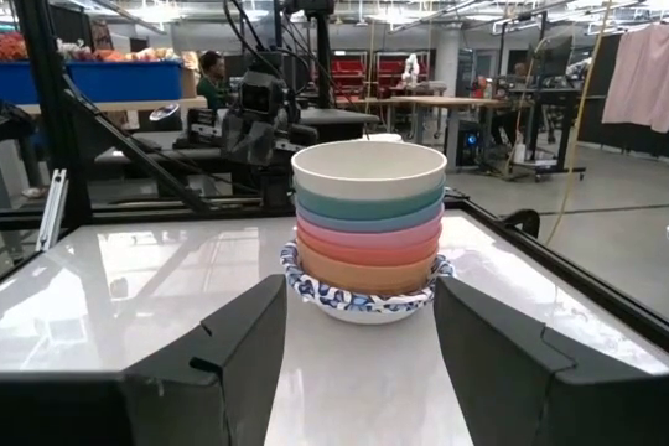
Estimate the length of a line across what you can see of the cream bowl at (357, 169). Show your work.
Actual span ≈ 13.6 cm
Opposite edges: (294, 170), (444, 170)
Span in the image = 444 − 294 = 150 px
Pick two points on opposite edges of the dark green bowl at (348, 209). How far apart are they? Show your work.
Actual span ≈ 12.6 cm
Opposite edges: (299, 201), (436, 200)
Span in the image = √((436 − 299)² + (201 − 200)²) = 137 px
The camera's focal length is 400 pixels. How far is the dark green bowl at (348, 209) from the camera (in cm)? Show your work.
Depth = focal length × actual span / span in the image = 400 × 12.6 / 137 = 36.8 cm
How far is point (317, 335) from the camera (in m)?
0.382
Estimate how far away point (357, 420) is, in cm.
29.0
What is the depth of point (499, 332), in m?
0.072
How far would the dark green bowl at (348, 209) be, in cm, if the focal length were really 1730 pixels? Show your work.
Depth = focal length × actual span / span in the image = 1730 × 12.6 / 137 = 159.1 cm
